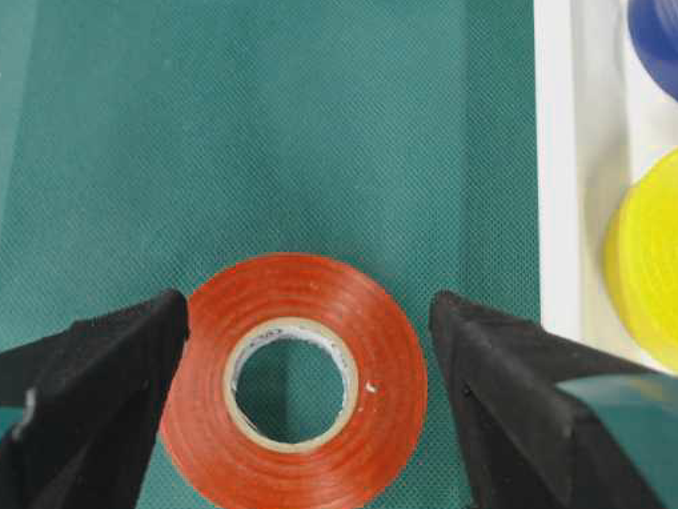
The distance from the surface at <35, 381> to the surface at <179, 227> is 6in.
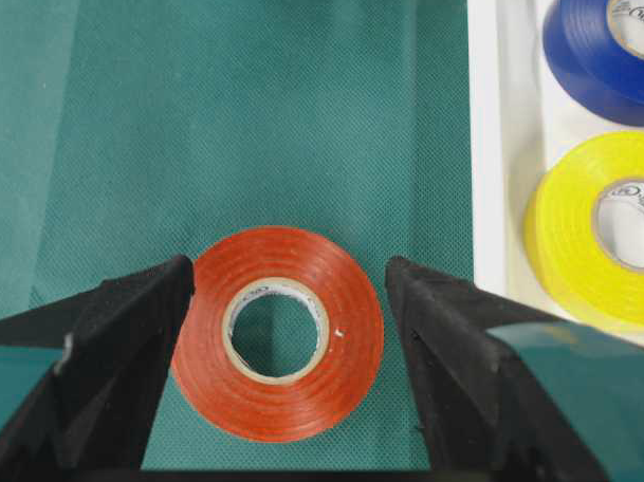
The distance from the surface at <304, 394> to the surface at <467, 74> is 6in.
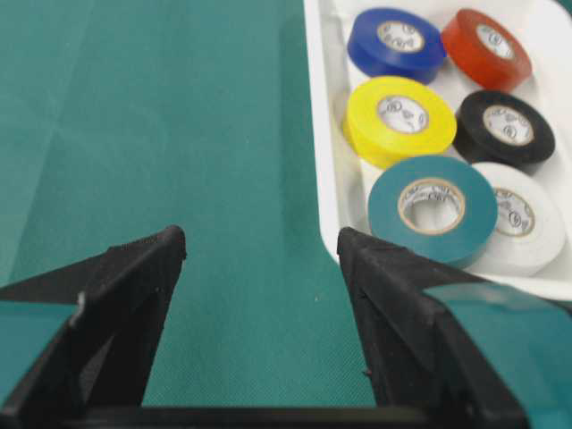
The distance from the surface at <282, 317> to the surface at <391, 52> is 9in.
